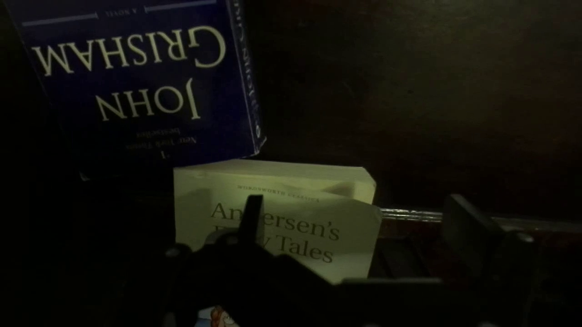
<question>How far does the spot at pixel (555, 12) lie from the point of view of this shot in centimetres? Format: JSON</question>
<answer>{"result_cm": 20.1}</answer>
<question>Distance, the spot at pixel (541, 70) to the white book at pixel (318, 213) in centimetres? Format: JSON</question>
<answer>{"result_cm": 17.3}</answer>
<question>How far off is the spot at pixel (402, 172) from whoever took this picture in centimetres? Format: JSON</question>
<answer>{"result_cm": 24.3}</answer>
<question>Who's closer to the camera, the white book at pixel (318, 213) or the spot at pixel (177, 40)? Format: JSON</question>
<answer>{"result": "spot at pixel (177, 40)"}</answer>
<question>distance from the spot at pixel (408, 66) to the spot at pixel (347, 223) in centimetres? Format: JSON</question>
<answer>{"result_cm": 10.5}</answer>
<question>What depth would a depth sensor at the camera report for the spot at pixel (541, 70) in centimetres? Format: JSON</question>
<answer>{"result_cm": 21.6}</answer>
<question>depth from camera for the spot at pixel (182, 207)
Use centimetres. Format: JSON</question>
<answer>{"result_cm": 21.2}</answer>
